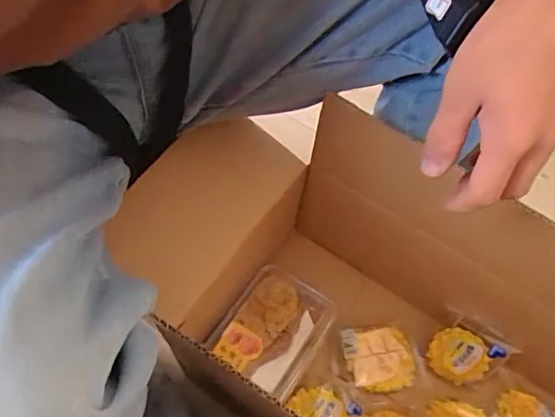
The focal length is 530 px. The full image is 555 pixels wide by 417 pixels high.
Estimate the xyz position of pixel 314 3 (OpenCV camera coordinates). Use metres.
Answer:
(0.030, -0.167, 0.431)

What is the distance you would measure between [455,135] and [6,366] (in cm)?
26.5

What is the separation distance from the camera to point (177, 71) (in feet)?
1.585

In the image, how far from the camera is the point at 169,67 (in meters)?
0.475

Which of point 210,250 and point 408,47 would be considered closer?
point 408,47

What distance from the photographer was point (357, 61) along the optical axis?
1.523ft

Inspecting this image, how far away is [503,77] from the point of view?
0.287m

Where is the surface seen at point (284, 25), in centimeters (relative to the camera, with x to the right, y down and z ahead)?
(0.6, -15.4, 44.6)

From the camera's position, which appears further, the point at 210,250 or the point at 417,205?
the point at 210,250

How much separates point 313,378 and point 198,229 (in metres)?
0.235

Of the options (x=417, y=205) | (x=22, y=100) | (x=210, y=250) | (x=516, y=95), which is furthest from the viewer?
(x=210, y=250)

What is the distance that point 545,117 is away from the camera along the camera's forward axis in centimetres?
29.1

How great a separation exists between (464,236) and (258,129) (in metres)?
0.271

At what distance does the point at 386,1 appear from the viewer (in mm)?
410

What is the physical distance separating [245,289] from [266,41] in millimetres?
349

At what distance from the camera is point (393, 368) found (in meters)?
0.684

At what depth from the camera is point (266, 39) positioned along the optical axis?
0.455m

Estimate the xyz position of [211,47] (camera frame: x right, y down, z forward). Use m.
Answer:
(-0.060, -0.146, 0.480)

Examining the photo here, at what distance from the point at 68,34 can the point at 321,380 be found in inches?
19.42

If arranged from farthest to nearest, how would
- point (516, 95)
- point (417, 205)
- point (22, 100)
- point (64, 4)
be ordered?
point (417, 205) > point (22, 100) > point (64, 4) > point (516, 95)

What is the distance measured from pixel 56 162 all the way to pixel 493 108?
313mm

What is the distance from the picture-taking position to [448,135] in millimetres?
324

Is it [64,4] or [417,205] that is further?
[417,205]
